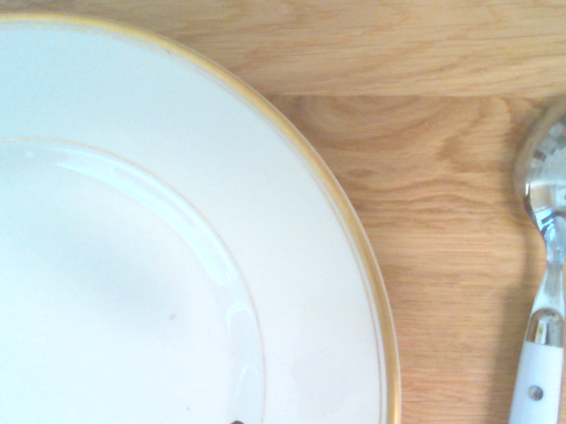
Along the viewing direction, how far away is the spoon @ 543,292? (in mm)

187 millimetres.

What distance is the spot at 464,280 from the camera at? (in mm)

194 millimetres.

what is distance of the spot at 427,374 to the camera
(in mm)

192 millimetres.

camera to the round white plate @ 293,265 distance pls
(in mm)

179 millimetres.

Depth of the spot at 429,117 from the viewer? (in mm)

199 millimetres.

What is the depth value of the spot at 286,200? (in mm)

179 millimetres.

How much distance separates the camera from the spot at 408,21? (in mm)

202 millimetres.

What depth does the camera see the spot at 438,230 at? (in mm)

196 millimetres.

